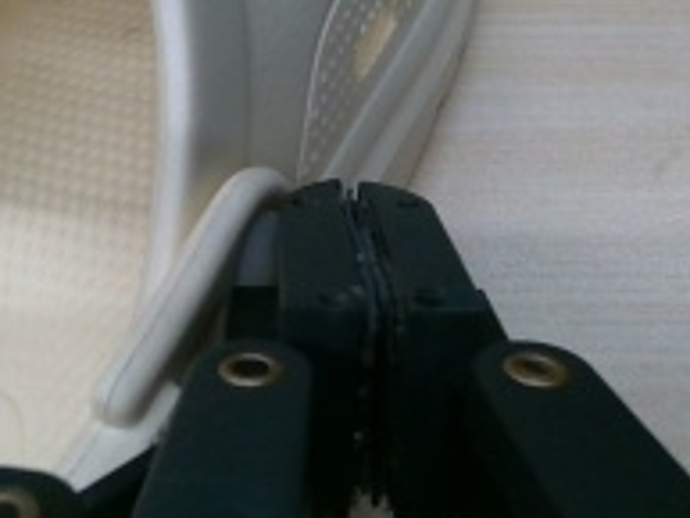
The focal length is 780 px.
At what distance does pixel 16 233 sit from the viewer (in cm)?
16.9

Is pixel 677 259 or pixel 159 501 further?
pixel 677 259

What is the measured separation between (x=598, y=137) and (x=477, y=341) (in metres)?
0.102

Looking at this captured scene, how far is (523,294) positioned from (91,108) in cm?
10.8

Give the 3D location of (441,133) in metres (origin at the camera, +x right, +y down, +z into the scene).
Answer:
(0.021, -0.027, 0.170)

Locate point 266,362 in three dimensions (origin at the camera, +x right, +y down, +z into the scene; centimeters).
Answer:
(-0.7, 0.9, 7.2)

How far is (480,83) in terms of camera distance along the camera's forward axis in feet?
0.574

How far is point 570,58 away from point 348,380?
12.1cm

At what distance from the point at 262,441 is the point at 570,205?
0.112 meters

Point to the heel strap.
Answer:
[176, 287]

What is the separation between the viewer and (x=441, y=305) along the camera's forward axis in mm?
79

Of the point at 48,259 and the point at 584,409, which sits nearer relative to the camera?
the point at 584,409

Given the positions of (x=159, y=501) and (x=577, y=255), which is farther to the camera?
(x=577, y=255)

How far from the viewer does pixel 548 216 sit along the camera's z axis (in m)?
0.159

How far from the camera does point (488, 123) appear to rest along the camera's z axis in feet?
0.557

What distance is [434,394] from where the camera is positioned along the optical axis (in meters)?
0.079

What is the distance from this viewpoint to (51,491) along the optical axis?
0.197 feet

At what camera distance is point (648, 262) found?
0.499ft
